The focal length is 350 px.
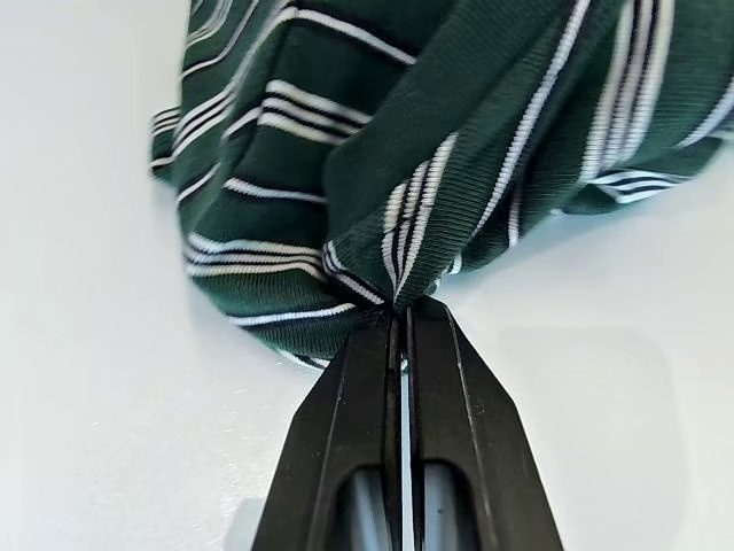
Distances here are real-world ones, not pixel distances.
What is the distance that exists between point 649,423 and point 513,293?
0.060 meters

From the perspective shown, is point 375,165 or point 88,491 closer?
point 375,165

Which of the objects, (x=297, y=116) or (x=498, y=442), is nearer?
(x=498, y=442)

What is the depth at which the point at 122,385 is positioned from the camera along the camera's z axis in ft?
0.412

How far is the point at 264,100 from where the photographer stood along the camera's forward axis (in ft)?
0.313

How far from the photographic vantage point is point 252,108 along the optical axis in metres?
0.100

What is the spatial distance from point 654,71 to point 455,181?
1.95 inches

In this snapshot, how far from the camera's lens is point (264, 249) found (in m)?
0.103

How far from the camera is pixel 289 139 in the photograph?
97mm

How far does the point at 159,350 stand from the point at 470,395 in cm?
11.8

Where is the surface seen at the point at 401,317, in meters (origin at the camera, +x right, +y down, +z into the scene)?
(0.006, 0.006, 0.088)

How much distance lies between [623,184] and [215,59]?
16.4 cm

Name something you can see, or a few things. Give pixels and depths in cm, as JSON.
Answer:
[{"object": "striped fabric", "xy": [404, 301], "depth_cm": 8.8}]

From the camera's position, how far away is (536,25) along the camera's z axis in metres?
0.068

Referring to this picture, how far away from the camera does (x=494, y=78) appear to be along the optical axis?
0.072 metres

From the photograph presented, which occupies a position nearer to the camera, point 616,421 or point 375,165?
point 375,165

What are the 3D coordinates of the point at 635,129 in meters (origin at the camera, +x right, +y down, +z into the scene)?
(0.059, -0.038, 0.080)

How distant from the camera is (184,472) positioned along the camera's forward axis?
0.115 meters
